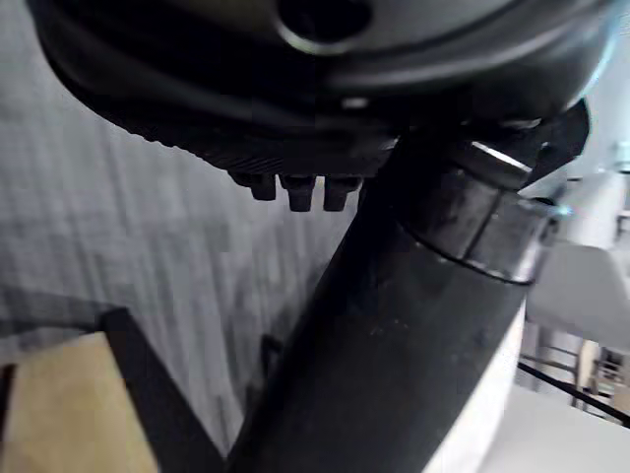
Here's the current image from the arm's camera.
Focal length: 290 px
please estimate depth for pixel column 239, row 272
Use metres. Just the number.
0.889
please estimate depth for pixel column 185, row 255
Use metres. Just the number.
0.772
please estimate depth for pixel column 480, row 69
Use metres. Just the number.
0.040
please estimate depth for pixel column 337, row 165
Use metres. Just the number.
0.070
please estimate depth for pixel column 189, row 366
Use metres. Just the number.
0.829
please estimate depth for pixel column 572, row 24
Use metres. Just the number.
0.034
